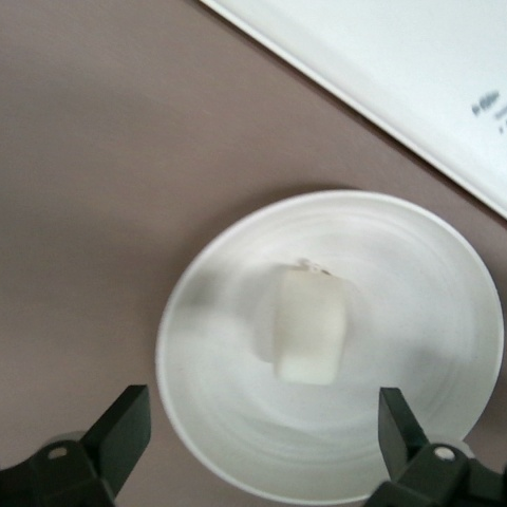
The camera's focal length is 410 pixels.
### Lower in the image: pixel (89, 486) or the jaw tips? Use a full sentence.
Pixel (89, 486) is lower in the image.

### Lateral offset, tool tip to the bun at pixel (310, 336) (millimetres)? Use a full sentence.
The left/right displacement of the bun at pixel (310, 336) relative to the tool tip is 22 mm to the right.

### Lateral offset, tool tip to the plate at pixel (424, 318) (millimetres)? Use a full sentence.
The left/right displacement of the plate at pixel (424, 318) relative to the tool tip is 94 mm to the right.

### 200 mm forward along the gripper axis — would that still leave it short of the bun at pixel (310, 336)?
nope

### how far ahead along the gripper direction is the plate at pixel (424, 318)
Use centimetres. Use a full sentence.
In the pointing direction, the distance still to close between the jaws and the plate at pixel (424, 318) is 9.3 cm.

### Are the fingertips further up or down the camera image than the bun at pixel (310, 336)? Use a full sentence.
In the camera image, the fingertips appear further down.

